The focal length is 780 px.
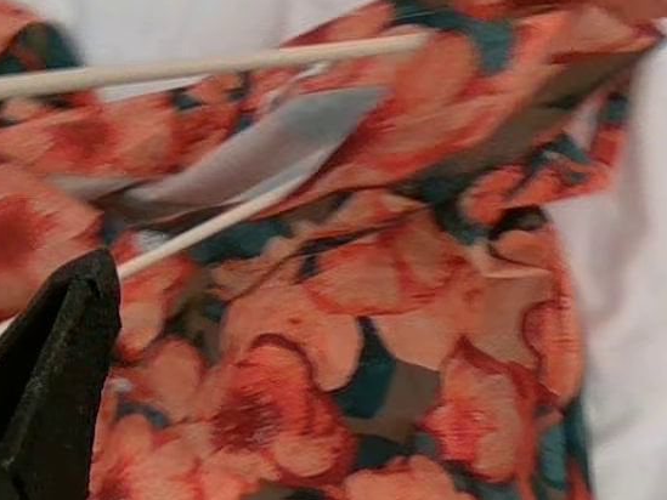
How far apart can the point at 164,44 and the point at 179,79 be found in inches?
0.96

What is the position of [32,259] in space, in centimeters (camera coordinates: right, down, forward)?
(-13.8, 0.5, 36.5)

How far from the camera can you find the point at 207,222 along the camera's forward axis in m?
0.41

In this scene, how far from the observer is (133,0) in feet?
1.49

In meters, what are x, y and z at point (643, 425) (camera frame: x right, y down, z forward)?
(0.159, 0.091, 0.391)

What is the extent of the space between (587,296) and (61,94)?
306 millimetres

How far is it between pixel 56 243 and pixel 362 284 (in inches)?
6.04

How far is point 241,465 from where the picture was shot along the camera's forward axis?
15.56 inches

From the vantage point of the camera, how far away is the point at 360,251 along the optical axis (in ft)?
1.38

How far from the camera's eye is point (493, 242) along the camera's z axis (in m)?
0.42

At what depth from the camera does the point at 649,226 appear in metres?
0.41

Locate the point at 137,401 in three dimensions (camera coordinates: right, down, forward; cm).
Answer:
(-10.1, 7.9, 40.6)

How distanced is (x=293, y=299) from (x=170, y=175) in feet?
0.30

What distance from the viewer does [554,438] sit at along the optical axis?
0.38 metres

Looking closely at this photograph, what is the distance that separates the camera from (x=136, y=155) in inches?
16.50

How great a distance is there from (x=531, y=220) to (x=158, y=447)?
0.23 metres

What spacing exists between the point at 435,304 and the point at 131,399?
16.7 centimetres

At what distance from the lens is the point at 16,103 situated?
1.450 feet
